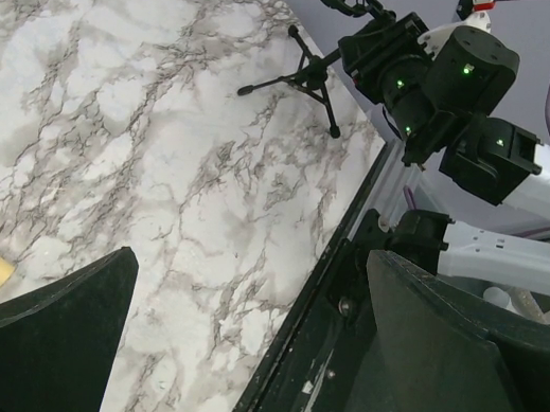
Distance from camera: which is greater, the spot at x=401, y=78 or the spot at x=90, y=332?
spot at x=401, y=78
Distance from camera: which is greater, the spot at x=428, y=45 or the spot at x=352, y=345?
spot at x=352, y=345
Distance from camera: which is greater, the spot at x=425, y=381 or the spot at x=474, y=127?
spot at x=474, y=127
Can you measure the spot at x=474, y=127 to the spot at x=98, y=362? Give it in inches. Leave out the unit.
15.6
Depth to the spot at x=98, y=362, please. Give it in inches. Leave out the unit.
4.5
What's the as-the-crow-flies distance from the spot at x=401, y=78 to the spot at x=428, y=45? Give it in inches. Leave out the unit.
1.9
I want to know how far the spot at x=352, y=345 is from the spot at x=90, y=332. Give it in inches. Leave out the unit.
21.5
